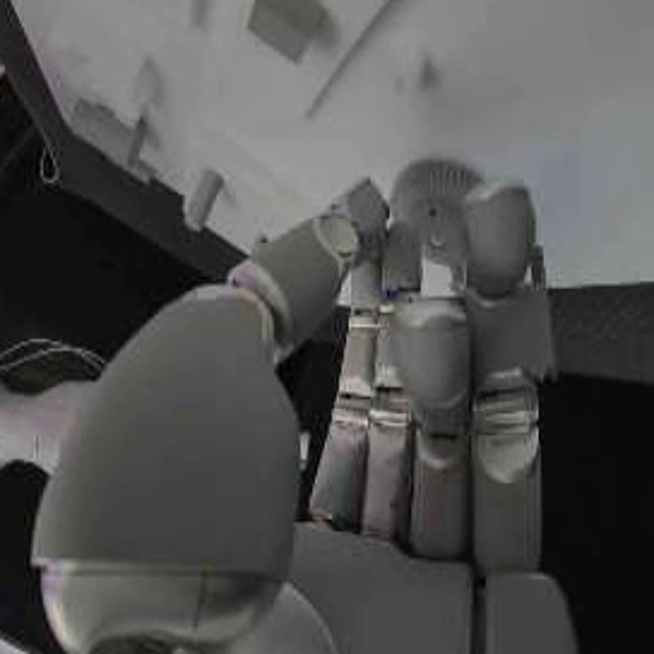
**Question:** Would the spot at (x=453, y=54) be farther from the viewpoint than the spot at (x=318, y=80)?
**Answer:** No.

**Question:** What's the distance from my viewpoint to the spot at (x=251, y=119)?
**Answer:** 16.6 cm.

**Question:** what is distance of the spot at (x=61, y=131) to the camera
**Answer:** 30.1 cm.

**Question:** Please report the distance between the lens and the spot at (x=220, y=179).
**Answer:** 21.5 cm.

